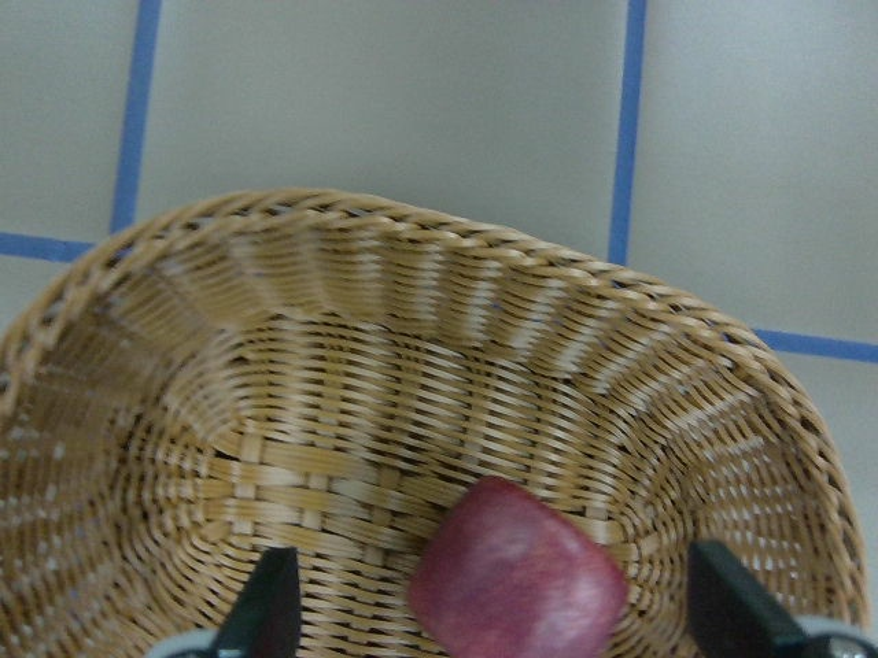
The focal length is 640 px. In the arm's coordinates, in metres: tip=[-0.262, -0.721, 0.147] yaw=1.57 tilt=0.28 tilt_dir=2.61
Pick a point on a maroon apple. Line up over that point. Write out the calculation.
Maroon apple: pixel (511, 583)
Going straight down, the gripper lands at: (429, 494)
Gap right in the picture ≈ 0.027 m
Gap up in the picture ≈ -0.029 m
Picture right, in the arm's axes = (cos(yaw), sin(yaw)) = (cos(1.57), sin(1.57)) = (0.001, 1.000)
Picture up, in the arm's axes = (-sin(yaw), cos(yaw)) = (-1.000, 0.001)
Move = gap right × picture right + gap up × picture up = 0.027 × (0.001, 1.000) + (-0.029) × (-1.000, 0.001) = (0.029, 0.027) m
Target = tip + move = (-0.262, -0.721) + (0.029, 0.027) = (-0.233, -0.694) m
Distance to move = √(0.029² + 0.027²) = 0.040 m
Lined up before moving (within 0.02 m)? 0.040 ≥ 0.02, so no
